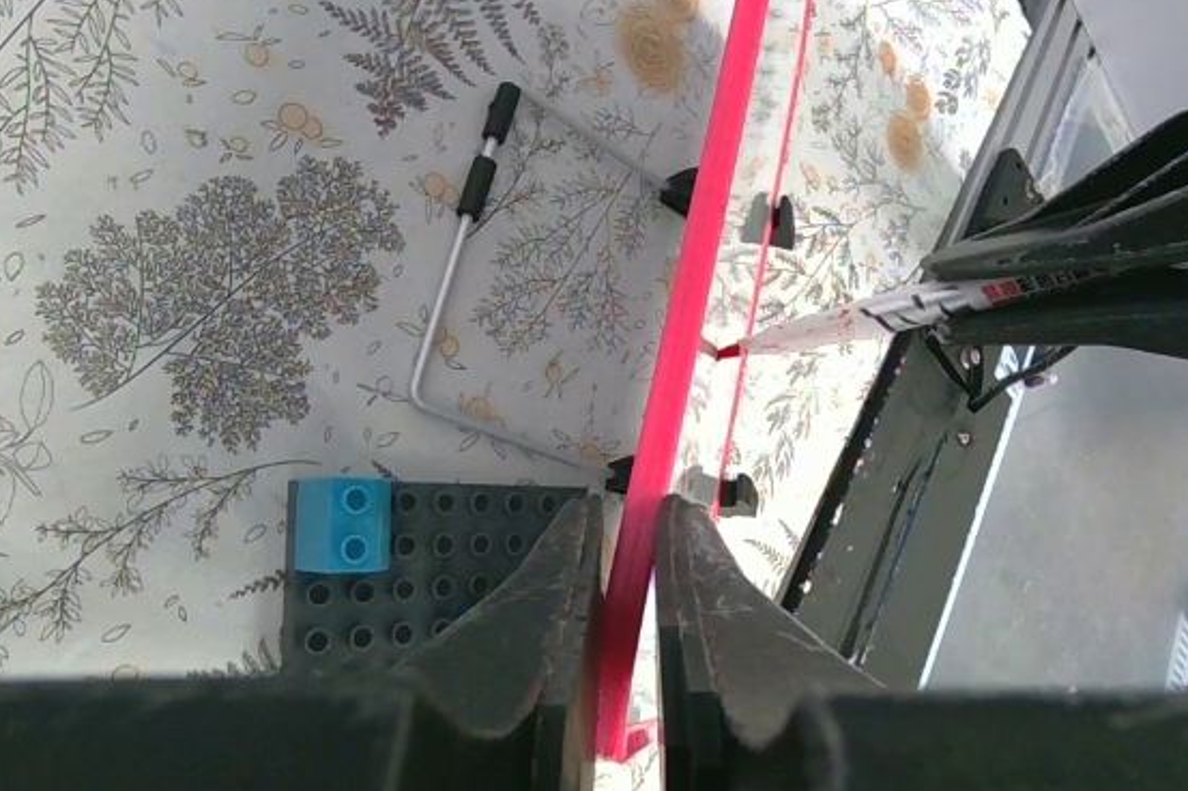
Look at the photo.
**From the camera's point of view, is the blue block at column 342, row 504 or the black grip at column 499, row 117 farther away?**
the black grip

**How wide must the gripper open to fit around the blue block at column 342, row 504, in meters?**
0.035m

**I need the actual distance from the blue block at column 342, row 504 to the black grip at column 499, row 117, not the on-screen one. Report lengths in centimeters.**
18.2cm

